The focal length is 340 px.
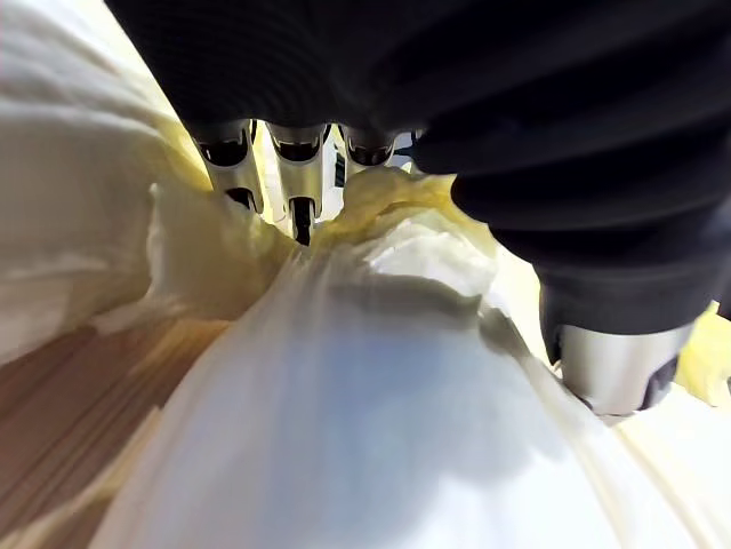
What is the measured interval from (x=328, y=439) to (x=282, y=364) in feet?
0.078

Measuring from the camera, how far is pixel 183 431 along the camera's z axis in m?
0.074

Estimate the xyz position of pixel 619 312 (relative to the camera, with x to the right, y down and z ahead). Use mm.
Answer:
(55, 6, 78)

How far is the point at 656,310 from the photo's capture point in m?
0.075

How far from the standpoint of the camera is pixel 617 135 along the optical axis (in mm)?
50

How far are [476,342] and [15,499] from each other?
167 millimetres

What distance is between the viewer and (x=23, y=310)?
118 mm

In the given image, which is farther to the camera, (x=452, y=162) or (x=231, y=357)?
(x=231, y=357)

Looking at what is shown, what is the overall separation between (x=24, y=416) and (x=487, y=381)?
0.177 metres

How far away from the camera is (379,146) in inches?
5.26

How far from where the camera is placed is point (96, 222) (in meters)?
0.125

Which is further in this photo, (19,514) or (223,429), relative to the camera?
(19,514)

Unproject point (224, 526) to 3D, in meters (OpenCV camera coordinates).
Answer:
(-0.024, 0.039, 0.056)

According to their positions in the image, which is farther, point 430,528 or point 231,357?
point 231,357

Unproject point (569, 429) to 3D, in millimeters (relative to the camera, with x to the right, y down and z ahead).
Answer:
(45, 33, 81)

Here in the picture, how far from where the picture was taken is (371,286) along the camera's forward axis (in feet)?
0.339

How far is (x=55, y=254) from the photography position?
4.61 inches

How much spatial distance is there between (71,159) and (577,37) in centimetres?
14.7

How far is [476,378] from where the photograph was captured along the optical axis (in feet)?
0.267

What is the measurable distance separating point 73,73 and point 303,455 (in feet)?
0.489

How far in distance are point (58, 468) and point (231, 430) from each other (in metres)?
0.116
